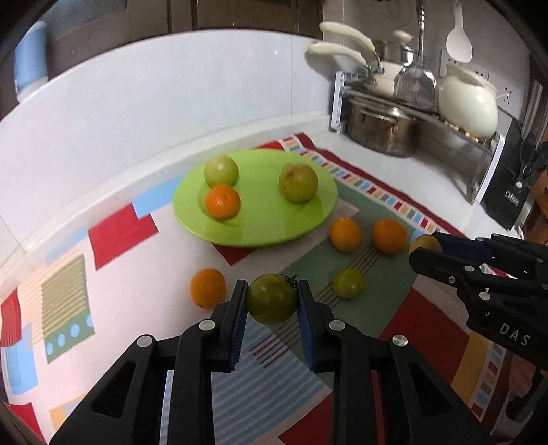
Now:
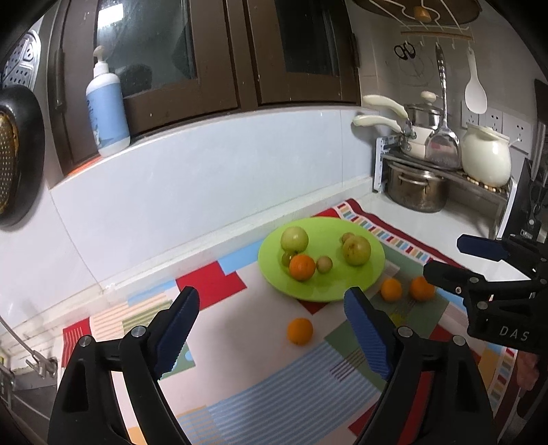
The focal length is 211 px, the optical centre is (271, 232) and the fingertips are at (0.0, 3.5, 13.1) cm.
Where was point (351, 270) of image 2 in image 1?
[290, 208]
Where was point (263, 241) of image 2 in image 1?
[185, 176]
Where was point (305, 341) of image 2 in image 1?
[213, 303]
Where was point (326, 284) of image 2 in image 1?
[255, 226]
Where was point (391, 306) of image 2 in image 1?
[345, 257]
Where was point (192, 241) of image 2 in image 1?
[106, 182]
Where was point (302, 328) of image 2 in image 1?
[209, 285]
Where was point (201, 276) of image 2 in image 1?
[113, 222]
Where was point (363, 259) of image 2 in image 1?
[306, 192]
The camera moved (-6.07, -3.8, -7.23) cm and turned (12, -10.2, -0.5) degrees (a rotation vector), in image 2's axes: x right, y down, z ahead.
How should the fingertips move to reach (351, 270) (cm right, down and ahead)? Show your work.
In image 1: (290, 208)
Lens distortion: too large to triangulate
Depth ≈ 32.4 cm
Right of the camera ≈ 13.1 cm
Down from the camera ≈ 6.3 cm
From the fingertips = (right, down, depth) − fingertips = (13.1, 6.3, 32.4) − (0.0, 3.5, 13.1) = (13.1, 2.8, 19.3) cm
Between the fingers? no
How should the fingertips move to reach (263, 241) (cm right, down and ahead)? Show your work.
In image 1: (185, 176)
Lens distortion: too large to triangulate
Depth ≈ 39.6 cm
Right of the camera = (x − centre x) × depth / focal length = (263 − 271) × 39.6 / 211 = -1.5 cm
Down from the camera = (y − centre y) × depth / focal length = (241 − 232) × 39.6 / 211 = 1.7 cm
From the fingertips = (right, down, depth) − fingertips = (-1.5, 1.7, 39.6) − (0.0, 3.5, 13.1) = (-1.5, -1.8, 26.5) cm
Between the fingers? no
